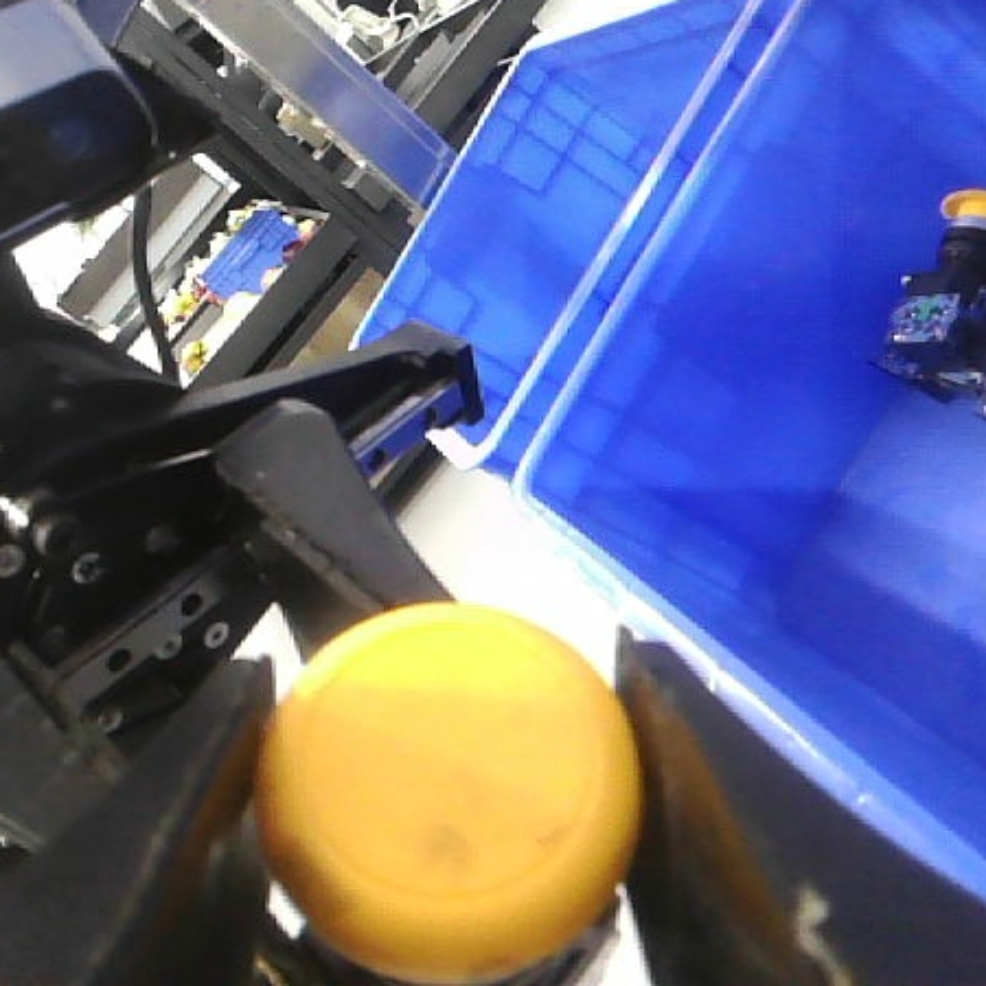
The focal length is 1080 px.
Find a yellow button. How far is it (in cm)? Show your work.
Location: (448, 778)
Opposite edges: (313, 658), (585, 930)
Size in the image = √((585 − 313)² + (930 − 658)²) = 385 px
True size ≈ 3.5 cm
Depth = focal length × true size / size in the image = 1080 × 3.5 / 385 = 9.8 cm
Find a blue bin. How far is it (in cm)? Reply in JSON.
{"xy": [892, 579], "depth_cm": 51.3}
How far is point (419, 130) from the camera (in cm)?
98.2
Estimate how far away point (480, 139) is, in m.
0.958
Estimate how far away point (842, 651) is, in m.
0.518
